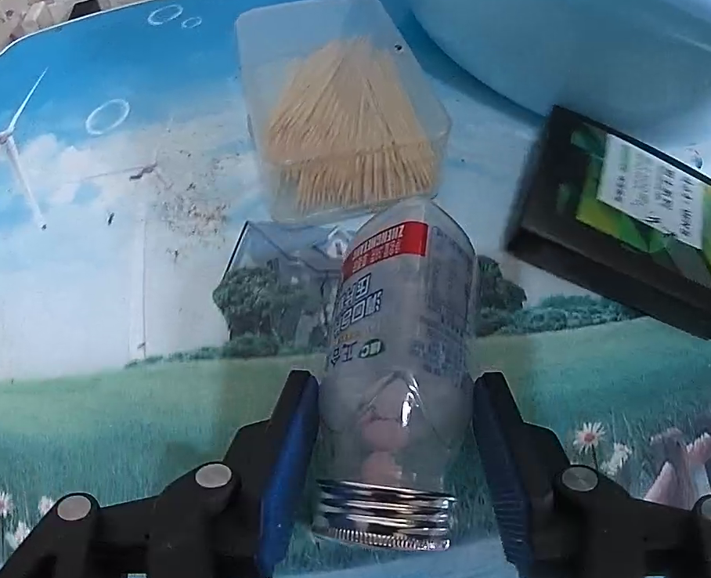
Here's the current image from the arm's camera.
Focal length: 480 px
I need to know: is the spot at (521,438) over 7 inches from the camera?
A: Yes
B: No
B
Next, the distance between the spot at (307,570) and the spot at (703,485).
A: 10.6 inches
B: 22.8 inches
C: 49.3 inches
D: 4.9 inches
D
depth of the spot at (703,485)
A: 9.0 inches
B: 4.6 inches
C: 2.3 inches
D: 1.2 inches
B
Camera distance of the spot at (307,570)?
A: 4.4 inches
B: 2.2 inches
A
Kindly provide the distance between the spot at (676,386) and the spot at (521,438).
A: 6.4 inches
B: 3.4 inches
B
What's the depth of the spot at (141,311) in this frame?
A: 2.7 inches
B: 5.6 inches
B
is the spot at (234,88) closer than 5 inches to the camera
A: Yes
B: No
B
